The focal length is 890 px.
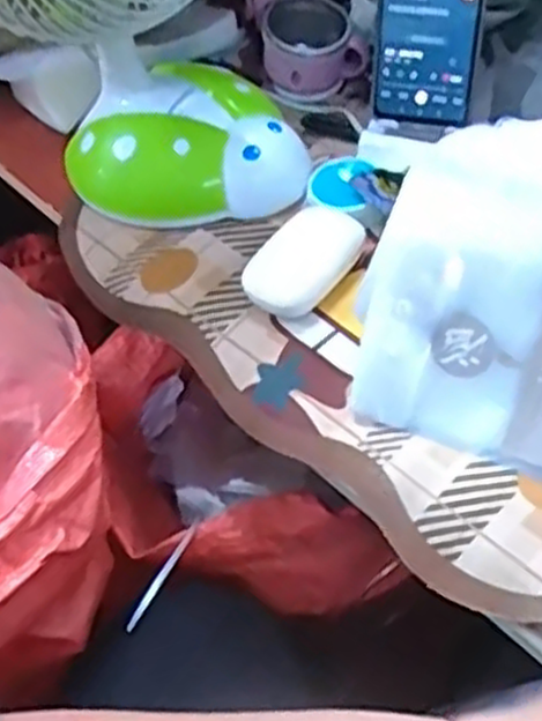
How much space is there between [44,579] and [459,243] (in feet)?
1.008

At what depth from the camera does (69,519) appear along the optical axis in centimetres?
53.8

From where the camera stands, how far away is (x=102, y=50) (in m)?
0.683

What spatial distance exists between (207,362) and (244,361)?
31 mm

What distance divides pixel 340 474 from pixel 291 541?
11.2cm

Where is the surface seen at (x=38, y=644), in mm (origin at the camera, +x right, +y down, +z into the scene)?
(-146, 179, 563)

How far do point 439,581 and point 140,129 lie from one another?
1.310 feet

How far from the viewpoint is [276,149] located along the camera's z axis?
0.659 metres

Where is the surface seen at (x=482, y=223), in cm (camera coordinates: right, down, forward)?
(12.0, -7.7, 50.1)

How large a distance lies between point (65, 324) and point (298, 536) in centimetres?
21.5

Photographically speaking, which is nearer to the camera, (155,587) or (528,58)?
(155,587)

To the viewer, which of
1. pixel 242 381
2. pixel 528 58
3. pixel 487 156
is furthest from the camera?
pixel 528 58

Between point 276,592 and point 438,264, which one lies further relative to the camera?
point 276,592

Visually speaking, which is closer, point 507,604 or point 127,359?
point 507,604

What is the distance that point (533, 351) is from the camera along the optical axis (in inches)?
19.82

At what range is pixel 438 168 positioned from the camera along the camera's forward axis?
513mm

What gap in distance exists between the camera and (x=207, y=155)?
672 mm

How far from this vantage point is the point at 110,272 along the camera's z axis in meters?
0.662

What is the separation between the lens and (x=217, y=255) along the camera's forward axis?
64.5 centimetres

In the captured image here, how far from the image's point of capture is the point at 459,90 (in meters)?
0.659

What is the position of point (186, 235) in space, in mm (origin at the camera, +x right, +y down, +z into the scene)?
(-62, -92, 665)

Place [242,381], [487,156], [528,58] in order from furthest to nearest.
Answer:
[528,58], [242,381], [487,156]

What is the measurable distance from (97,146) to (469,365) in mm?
340
